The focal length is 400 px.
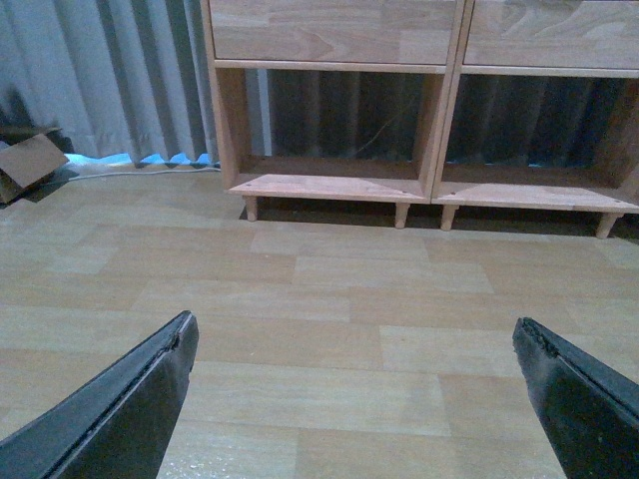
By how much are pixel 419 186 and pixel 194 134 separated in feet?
2.986

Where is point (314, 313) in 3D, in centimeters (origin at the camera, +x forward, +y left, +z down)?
(87.9, 1.1, 15.1)

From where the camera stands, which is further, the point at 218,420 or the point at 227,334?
the point at 227,334

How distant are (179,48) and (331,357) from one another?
1209mm

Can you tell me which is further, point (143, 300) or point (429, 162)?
point (429, 162)

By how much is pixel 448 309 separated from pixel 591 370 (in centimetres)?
86.2

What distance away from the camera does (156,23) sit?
52.45 inches

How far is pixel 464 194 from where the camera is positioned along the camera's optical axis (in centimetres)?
119.8

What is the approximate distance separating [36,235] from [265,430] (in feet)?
3.027

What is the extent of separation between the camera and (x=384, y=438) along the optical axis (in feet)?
2.091

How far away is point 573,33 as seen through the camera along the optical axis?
2.942 ft

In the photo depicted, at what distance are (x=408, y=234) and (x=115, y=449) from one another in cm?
116.0

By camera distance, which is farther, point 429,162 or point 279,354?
point 429,162

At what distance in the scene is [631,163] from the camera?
3.879 ft

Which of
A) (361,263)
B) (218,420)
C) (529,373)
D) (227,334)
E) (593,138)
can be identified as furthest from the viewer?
(593,138)

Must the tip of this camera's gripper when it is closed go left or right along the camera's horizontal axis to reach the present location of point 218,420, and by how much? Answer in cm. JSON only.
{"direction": "left", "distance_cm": 17.6}

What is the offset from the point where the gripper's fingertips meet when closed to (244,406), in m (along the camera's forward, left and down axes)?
(0.580, 0.138, 0.256)

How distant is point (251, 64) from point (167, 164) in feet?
2.638

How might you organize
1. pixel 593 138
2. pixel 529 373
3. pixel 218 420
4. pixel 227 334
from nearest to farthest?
1. pixel 529 373
2. pixel 218 420
3. pixel 227 334
4. pixel 593 138

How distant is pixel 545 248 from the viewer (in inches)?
44.90

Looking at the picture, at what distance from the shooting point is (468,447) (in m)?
0.625

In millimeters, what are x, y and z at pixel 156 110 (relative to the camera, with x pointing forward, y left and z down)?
(1500, 617, -511)

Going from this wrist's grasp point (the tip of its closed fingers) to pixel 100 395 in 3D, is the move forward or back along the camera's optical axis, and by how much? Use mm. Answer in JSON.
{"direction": "back", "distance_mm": 31}

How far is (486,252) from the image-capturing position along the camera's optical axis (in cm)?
111.1

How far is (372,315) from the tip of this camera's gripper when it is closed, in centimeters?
79.5

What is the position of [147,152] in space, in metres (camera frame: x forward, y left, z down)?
(1.615, 0.700, -0.379)

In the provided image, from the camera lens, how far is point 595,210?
116.0cm
